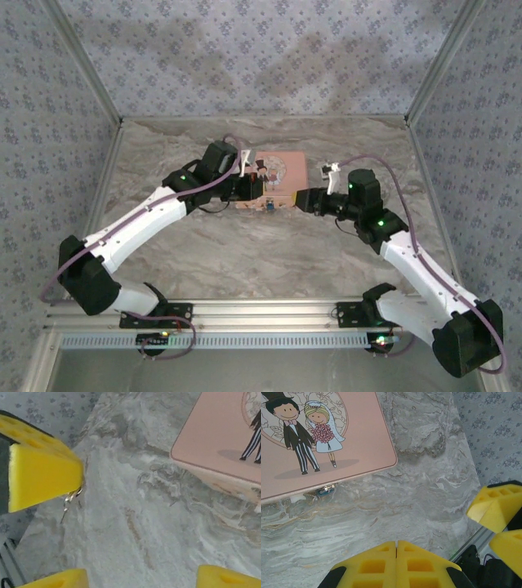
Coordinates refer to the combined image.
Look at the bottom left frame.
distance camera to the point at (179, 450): 32.2 centimetres
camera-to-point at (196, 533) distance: 36.6 centimetres
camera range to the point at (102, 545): 48.9 centimetres
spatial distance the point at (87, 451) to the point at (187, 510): 33.9 centimetres
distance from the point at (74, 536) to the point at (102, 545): 9.5 centimetres
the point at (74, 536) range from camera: 56.2 centimetres
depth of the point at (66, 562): 54.7 centimetres
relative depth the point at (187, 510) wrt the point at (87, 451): -26.9 centimetres
